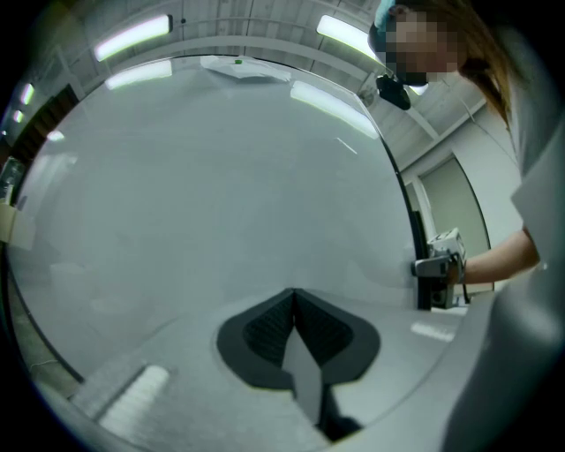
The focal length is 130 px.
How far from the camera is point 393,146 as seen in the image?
1.563 meters

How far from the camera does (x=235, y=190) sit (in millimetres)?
121

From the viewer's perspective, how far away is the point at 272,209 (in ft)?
0.408

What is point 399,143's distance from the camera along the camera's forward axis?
4.880 feet

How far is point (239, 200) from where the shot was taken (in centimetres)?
12.0

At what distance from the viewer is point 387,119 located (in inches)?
47.79

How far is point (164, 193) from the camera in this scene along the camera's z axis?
0.091 m
